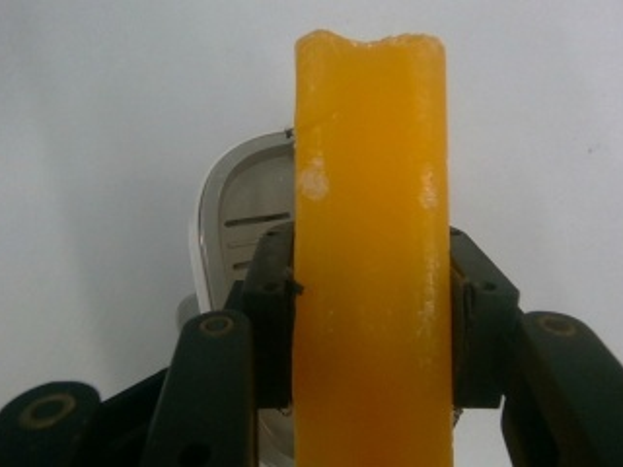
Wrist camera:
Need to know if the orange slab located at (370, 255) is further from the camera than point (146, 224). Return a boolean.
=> false
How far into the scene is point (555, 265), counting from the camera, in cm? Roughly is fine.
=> Estimated at 21 cm.
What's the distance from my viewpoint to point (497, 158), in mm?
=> Somewhere near 210 mm.
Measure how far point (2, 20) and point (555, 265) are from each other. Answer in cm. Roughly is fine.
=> Looks like 30 cm.
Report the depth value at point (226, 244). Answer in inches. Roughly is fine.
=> Roughly 6 in.
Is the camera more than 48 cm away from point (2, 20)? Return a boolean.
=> false
